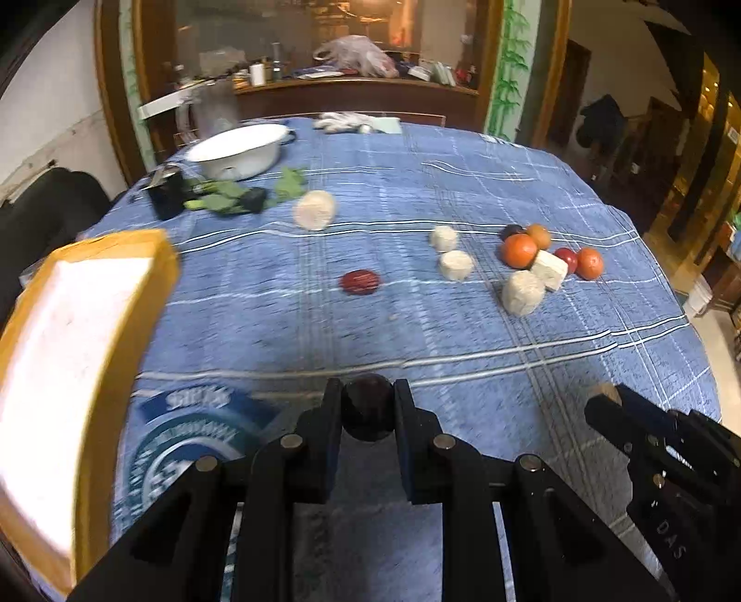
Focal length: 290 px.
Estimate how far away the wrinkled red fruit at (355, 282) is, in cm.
19.6
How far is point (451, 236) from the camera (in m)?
0.224
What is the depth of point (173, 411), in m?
0.136
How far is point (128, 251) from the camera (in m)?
0.195
